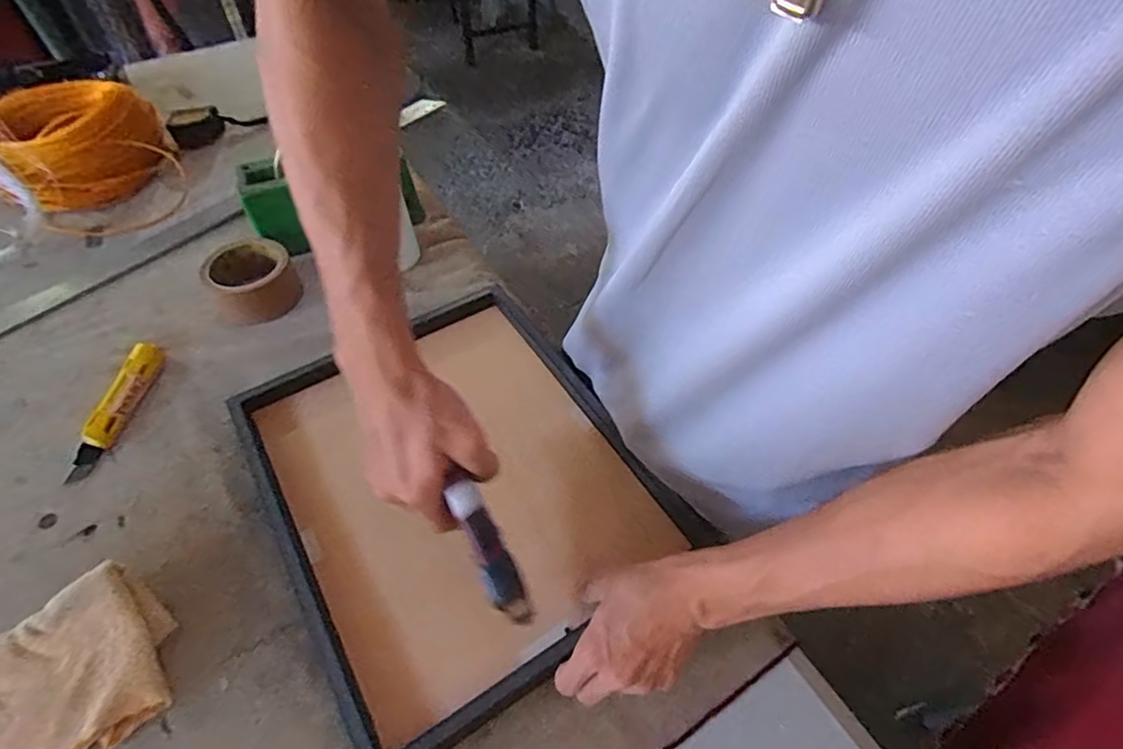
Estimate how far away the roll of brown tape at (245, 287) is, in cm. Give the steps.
Endpoints: (229, 244), (278, 319)
Real size ~ 10.5 cm
Size in the image = sqrt((278 - 229)**2 + (319 - 244)**2) = 90 px
Focal length ~ 570 px
Depth = focal length * real size / size in the image = 570 * 10.5 / 90 = 66.5 cm
